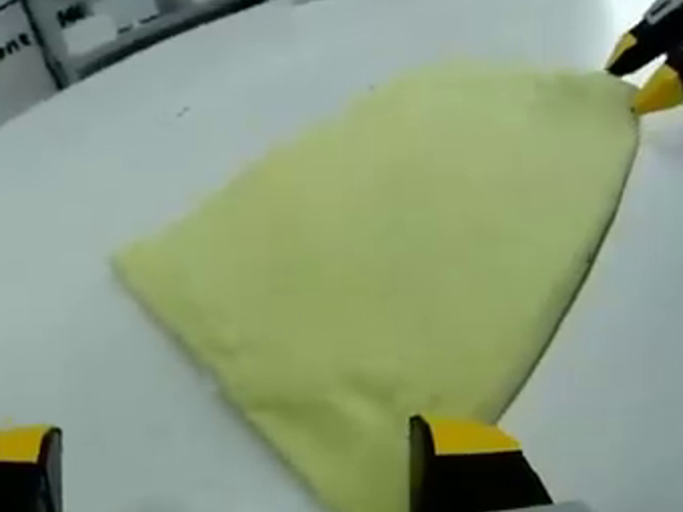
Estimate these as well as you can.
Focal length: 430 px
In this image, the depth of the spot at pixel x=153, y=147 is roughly 37 cm.
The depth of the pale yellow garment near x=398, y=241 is 22 cm.
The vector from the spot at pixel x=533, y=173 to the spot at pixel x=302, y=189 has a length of 15 cm.
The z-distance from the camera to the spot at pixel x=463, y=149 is 27 cm.
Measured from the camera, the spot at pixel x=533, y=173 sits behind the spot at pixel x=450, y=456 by 15 cm.
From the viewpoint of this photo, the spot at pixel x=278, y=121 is 36 cm away.
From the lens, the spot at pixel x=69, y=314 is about 21 cm away.
